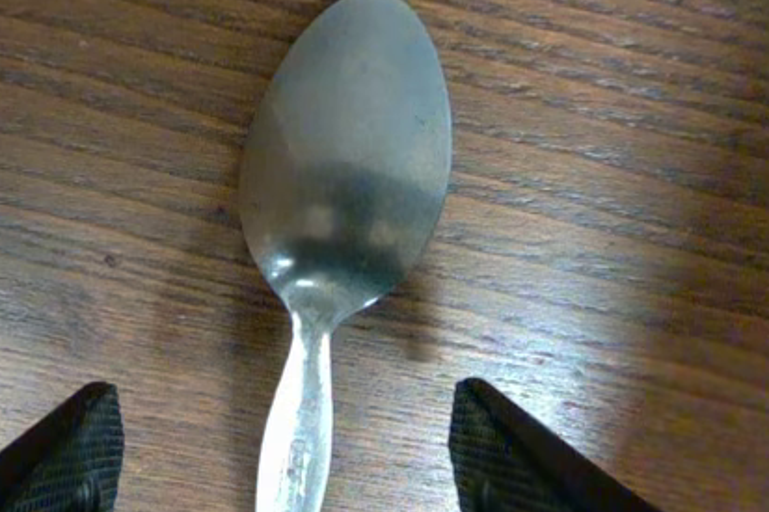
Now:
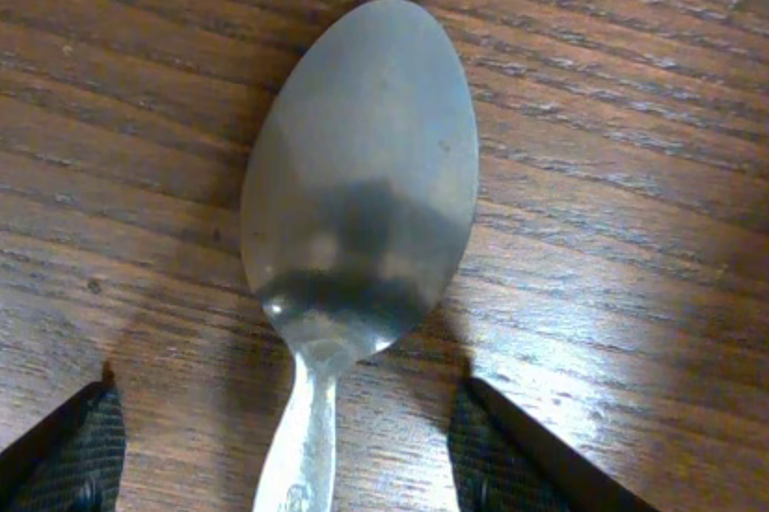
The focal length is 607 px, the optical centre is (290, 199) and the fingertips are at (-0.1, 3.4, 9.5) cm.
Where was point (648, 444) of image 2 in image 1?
[628, 400]
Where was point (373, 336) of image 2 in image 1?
[363, 300]
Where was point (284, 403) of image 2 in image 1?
[283, 365]
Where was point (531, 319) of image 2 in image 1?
[512, 283]
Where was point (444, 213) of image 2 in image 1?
[423, 182]
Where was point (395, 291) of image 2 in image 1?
[379, 258]
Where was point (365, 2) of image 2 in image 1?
out of view
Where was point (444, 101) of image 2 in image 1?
[420, 82]
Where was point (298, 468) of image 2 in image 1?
[298, 423]
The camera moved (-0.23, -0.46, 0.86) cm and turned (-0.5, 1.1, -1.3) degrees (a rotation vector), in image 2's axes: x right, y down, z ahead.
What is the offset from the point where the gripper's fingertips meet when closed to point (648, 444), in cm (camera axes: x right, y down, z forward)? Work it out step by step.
Same point in image 1: (628, 400)
Lens distortion: small
Without the rotation = (628, 400) rotated by (0.5, -1.1, 1.3) degrees = (607, 399)
Parallax in y = 399 − 444 = -45 px
Pixels from centre = 399 − 199 = 200 px
Depth = (focal length × move down − pixels from centre × move ahead) ÷ parallax = (607 × (-0.46) − 200 × 0.86) ÷ (-45) = (-279.22 − 172) ÷ (-45) = -451.22 ÷ (-45) = 10.0 cm
Right of the camera = (x − centre x) × depth ÷ focal length = (648 − 290) × 10.0 ÷ 607 = 5.9 cm
Down from the camera = (y − centre y) × depth ÷ focal length = (444 − 199) × 10.0 ÷ 607 = 4.0 cm
Offset = (right, down, depth) − fingertips = (5.9, 4.0, 10.0) − (-0.1, 3.4, 9.5) = (6.0, 0.6, 0.5) cm
Between the fingers? no
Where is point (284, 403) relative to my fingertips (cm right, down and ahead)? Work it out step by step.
Same point in image 1: (283, 365)
Lens distortion: small
Without the rotation = (283, 365) rotated by (0.5, -1.1, 1.3) degrees = (268, 359)
Parallax in y = 359 − 403 = -44 px
Pixels from centre = 359 − 199 = 160 px
Depth = (focal length × move down − pixels from centre × move ahead) ÷ parallax = (607 × (-0.46) − 160 × 0.86) ÷ (-44) = (-279.22 − 137.6) ÷ (-44) = -416.82 ÷ (-44) = 9.5 cm
Right of the camera = (x − centre x) × depth ÷ focal length = (284 − 290) × 9.5 ÷ 607 = -0.1 cm
Down from the camera = (y − centre y) × depth ÷ focal length = (403 − 199) × 9.5 ÷ 607 = 3.2 cm
Offset = (right, down, depth) − fingertips = (-0.1, 3.2, 9.5) − (-0.1, 3.4, 9.5) = (0.0, -0.2, 0.0) cm
Between the fingers? yes
